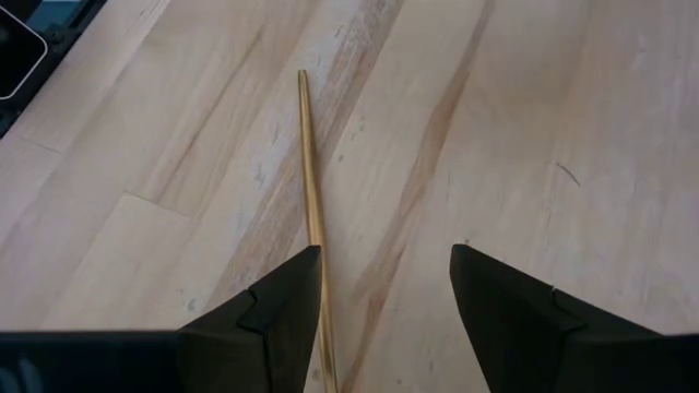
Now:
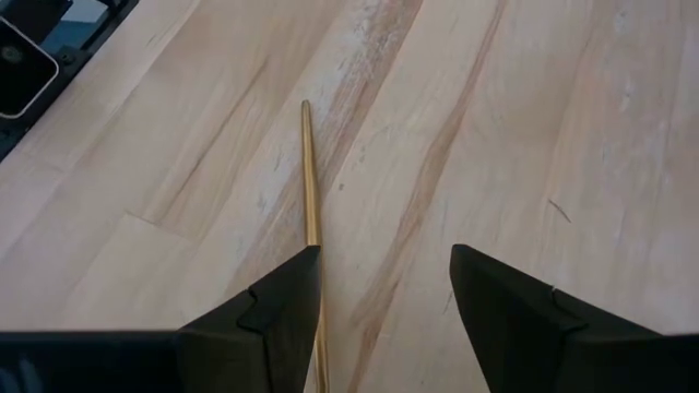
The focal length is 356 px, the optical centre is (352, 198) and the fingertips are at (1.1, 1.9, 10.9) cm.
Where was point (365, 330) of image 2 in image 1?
[370, 300]
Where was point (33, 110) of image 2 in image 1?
[24, 92]
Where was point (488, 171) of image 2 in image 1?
[494, 137]
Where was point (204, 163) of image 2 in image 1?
[201, 137]
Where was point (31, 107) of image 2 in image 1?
[21, 88]
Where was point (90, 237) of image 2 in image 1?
[88, 218]
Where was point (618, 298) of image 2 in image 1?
[631, 262]
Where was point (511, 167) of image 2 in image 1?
[517, 132]
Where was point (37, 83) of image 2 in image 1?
[26, 63]
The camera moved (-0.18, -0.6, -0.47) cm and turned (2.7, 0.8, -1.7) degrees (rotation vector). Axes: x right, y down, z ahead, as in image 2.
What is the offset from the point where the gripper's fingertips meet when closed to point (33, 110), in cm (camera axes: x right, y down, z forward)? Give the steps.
Same point in image 1: (24, 92)
Lens distortion: small
Corrected for the turn = (24, 92) rotated by (-2.7, -0.8, 1.7) degrees = (22, 99)
Disparity in x = 22 − 33 = -11 px
Pixels from centre = 22 − 352 = -330 px
Depth = (focal length × move right − pixels from centre × move ahead) ÷ disparity = (356 × (-0.18) − (-330) × (-0.47)) ÷ (-11) = (-64.08 − 155.1) ÷ (-11) = -219.18 ÷ (-11) = 19.9 cm
Right of the camera ≈ -18.1 cm
Down from the camera ≈ -5.0 cm
Offset = (right, down, depth) − fingertips = (-18.1, -5.0, 19.9) − (1.1, 1.9, 10.9) = (-19.2, -6.9, 9.0) cm
Would closing now pinch that exact spot? no
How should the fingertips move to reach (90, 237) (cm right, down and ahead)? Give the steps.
Same point in image 1: (88, 218)
Lens distortion: small
Corrected for the turn = (88, 218) rotated by (-2.7, -0.8, 1.7) degrees = (79, 227)
Disparity in x = 79 − 90 = -11 px
Pixels from centre = 79 − 352 = -273 px
Depth = (focal length × move right − pixels from centre × move ahead) ÷ disparity = (356 × (-0.18) − (-273) × (-0.47)) ÷ (-11) = (-64.08 − 128.31) ÷ (-11) = -192.39 ÷ (-11) = 17.5 cm
Right of the camera ≈ -13.1 cm
Down from the camera ≈ 2.0 cm
Offset = (right, down, depth) − fingertips = (-13.1, 2.0, 17.5) − (1.1, 1.9, 10.9) = (-14.2, 0.1, 6.6) cm
Would closing now pinch that exact spot? no
